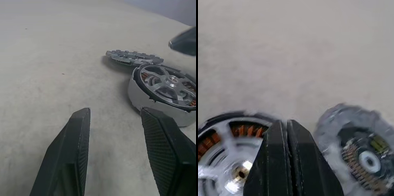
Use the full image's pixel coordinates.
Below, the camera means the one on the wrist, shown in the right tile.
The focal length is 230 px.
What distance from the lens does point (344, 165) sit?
127 mm

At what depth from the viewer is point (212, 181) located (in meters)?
0.12

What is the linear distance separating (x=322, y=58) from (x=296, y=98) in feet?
0.18

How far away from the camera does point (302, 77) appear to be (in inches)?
8.08

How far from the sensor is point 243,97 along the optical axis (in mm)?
182

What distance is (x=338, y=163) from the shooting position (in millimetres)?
126

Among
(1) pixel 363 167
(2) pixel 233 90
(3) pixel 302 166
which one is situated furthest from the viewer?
(2) pixel 233 90

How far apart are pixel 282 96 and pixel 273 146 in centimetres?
11.3

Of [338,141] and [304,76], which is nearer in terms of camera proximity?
[338,141]

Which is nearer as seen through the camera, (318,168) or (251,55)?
(318,168)

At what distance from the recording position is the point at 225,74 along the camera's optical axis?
195mm

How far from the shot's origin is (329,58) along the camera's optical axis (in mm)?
226

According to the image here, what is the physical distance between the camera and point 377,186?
125 millimetres

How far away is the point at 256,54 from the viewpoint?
216 millimetres

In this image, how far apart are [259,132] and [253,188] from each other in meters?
0.07

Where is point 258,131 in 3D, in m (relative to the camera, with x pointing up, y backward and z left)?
(-0.020, -0.136, 0.022)

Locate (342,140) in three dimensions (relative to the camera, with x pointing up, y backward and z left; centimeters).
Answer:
(-2.4, -13.6, -2.5)

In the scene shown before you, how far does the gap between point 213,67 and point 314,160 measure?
0.504ft

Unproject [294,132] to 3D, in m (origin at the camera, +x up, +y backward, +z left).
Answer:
(-0.013, -0.086, 0.001)

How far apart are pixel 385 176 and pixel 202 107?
0.13m

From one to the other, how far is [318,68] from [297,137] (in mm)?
140

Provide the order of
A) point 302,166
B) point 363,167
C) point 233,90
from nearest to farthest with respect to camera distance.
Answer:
point 302,166 → point 363,167 → point 233,90

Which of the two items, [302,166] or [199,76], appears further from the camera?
[199,76]
